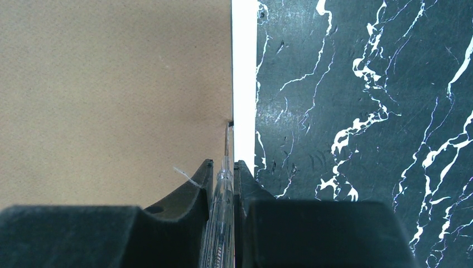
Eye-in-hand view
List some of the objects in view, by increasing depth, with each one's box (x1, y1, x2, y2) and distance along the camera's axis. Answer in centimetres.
1. white strip: [231, 0, 258, 174]; 18.9 cm
2. brown cardboard sheet: [0, 0, 231, 208]; 19.2 cm

